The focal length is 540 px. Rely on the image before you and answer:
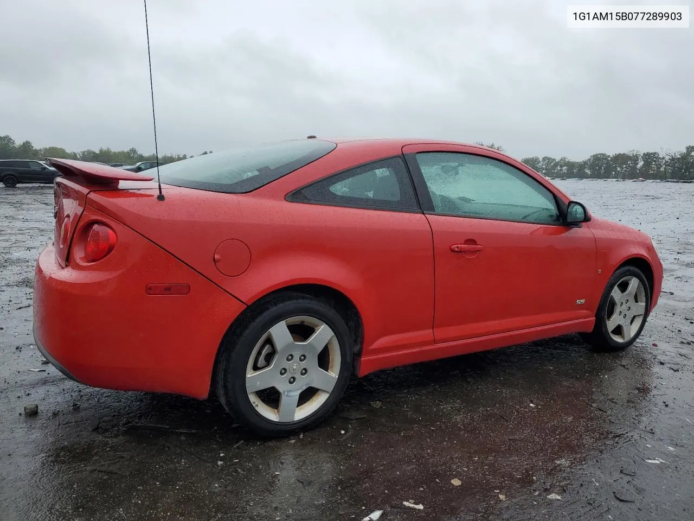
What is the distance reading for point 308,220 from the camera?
2699 millimetres

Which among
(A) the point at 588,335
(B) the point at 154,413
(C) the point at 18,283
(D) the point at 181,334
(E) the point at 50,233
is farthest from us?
(E) the point at 50,233

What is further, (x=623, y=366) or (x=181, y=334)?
(x=623, y=366)

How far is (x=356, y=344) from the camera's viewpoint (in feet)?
9.71

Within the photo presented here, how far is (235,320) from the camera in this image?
8.39 ft

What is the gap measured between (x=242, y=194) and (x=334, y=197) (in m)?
0.49

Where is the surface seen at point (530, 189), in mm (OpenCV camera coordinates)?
(1258, -489, 3707)

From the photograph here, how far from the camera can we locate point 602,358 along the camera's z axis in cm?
415

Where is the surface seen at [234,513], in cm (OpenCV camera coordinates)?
(-45, 100, 215)

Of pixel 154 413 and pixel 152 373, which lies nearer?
pixel 152 373

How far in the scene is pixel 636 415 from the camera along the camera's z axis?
10.3 feet

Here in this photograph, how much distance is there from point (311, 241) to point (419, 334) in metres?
0.90

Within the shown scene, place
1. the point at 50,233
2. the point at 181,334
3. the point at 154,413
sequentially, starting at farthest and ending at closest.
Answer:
the point at 50,233, the point at 154,413, the point at 181,334

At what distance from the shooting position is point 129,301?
2.33m

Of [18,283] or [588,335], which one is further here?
[18,283]

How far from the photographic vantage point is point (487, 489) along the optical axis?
7.77 feet

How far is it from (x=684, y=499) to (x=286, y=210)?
2.20 m

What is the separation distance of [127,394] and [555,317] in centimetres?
283

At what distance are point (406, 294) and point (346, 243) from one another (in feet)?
1.59

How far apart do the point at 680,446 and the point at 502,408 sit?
0.91m

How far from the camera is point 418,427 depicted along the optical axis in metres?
2.92

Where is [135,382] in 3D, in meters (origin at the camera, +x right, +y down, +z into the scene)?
(-0.96, 0.55, 2.45)

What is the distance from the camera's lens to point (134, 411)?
296 centimetres
